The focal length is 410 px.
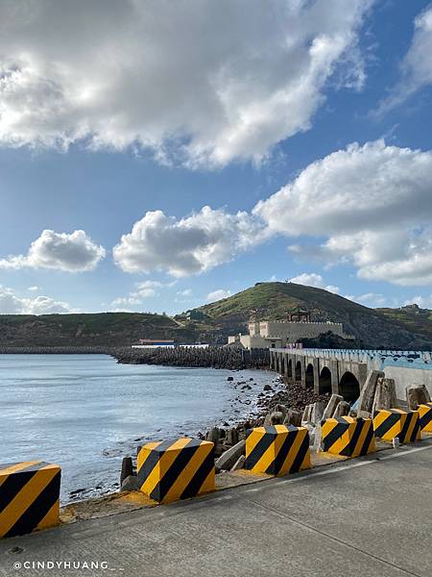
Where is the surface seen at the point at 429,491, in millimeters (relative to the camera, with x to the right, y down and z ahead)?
(3418, 3249, 6590)

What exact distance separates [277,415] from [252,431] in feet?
26.4

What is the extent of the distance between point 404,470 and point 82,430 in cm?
2162

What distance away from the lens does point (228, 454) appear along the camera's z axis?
11.9 meters

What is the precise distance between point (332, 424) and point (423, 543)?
4328 mm

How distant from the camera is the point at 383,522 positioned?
210 inches

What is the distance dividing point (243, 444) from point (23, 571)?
8946mm

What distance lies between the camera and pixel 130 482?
10.1 m

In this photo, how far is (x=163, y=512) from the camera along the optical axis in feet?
18.2

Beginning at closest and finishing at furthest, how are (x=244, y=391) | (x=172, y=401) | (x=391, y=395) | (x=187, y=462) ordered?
(x=187, y=462), (x=391, y=395), (x=172, y=401), (x=244, y=391)

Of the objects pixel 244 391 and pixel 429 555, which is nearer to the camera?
pixel 429 555

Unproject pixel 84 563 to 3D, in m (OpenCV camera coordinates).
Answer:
(-1.34, 2.81, 4.22)

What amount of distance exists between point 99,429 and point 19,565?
75.1 ft

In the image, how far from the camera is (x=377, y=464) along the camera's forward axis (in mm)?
8172

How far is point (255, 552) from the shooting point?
448cm

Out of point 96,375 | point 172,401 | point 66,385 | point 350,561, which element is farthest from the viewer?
point 96,375

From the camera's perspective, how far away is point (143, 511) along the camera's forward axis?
18.3 ft

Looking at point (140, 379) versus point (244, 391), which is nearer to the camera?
point (244, 391)

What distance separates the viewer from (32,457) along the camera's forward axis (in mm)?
18500

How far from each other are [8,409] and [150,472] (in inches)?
1312

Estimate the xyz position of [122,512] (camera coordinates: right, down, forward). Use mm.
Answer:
(-1260, 3004, 5543)

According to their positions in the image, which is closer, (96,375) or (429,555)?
(429,555)

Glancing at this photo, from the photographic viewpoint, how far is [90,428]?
25766mm
